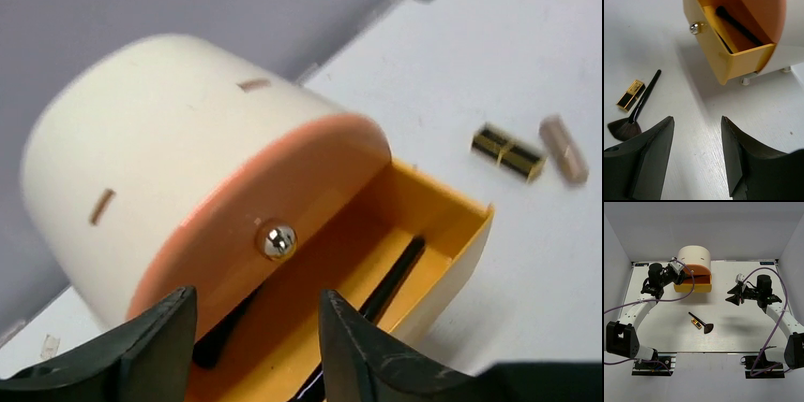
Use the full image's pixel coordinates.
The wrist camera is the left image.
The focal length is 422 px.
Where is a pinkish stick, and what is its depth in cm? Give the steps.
Location: (563, 149)
Endpoints: (545, 117), (582, 184)
Apparent size = √((582 − 545)² + (184 − 117)²) = 77 px
True size ≈ 8.3 cm
Distance = focal length × true size / apparent size = 422 × 8.3 / 77 = 45.5 cm
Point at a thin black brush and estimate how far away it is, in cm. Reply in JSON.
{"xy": [381, 289], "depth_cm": 29.5}
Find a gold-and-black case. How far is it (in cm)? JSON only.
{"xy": [507, 153], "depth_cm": 44.4}
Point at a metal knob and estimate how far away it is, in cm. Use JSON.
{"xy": [275, 241], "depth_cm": 22.3}
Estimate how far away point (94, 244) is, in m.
0.226
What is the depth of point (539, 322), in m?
0.373
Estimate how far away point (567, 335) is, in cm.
36.2
